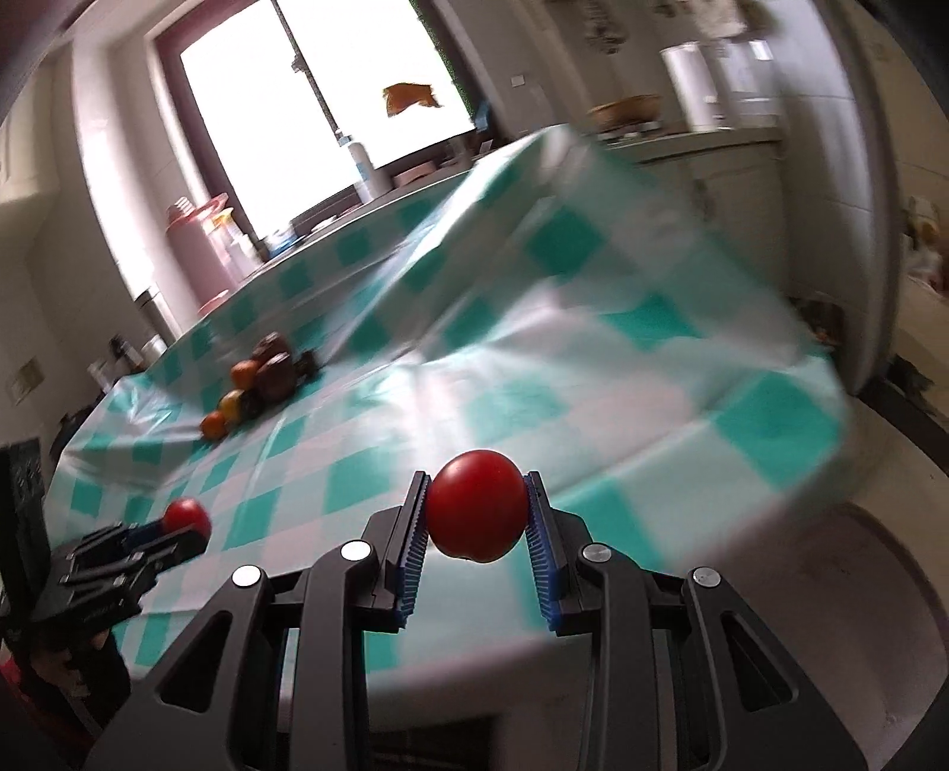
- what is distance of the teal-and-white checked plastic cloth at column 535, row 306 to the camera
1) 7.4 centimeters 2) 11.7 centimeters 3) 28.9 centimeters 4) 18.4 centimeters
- 3) 28.9 centimeters
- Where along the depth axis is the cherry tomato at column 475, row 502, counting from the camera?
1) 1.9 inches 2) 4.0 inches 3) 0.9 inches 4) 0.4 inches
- 2) 4.0 inches
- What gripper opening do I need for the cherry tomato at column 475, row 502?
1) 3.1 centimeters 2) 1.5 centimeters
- 1) 3.1 centimeters
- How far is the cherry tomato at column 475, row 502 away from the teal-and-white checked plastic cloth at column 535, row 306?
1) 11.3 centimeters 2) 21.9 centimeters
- 2) 21.9 centimeters
